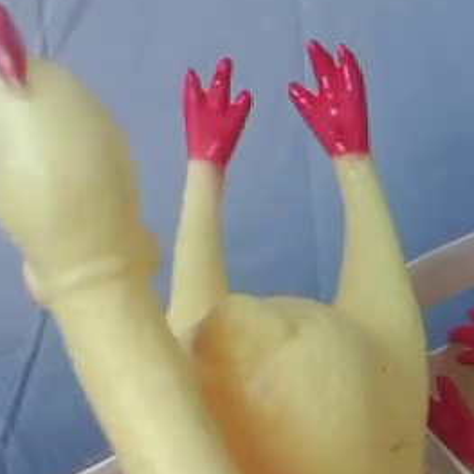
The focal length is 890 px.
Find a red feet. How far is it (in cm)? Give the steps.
Pixel: (334, 110)
Opposite edges: (323, 48), (332, 156)
Size in the image = sqrt((332 - 323)^2 + (156 - 48)^2) = 108 px
Actual size: about 4.1 cm
Depth = focal length * actual size / size in the image = 890 * 4.1 / 108 = 33.8 cm
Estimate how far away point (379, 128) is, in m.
0.54
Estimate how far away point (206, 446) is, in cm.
20.4
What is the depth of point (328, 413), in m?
0.24
